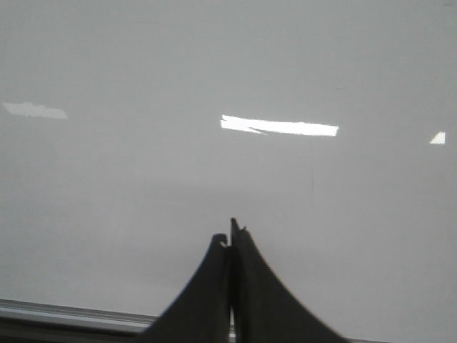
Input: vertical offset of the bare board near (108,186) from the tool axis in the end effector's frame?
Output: down 77mm
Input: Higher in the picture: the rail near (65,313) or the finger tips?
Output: the finger tips
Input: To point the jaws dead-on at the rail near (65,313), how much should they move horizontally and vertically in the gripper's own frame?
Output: left 173mm / down 207mm
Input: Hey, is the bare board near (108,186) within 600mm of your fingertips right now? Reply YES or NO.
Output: YES
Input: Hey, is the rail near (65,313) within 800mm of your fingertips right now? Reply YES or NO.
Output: YES
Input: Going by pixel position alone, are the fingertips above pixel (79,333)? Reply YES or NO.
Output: YES
